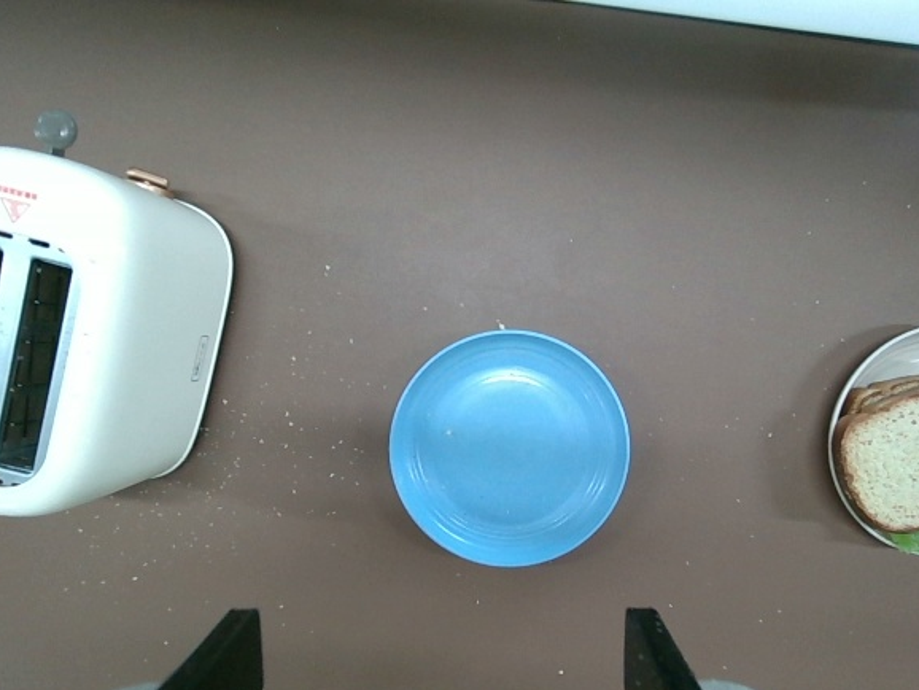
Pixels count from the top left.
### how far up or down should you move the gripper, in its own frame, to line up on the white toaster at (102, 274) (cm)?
up: 11.2 centimeters

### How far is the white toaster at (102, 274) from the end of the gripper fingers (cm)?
about 31.7 centimeters

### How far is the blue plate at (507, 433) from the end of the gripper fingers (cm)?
about 36.3 centimeters

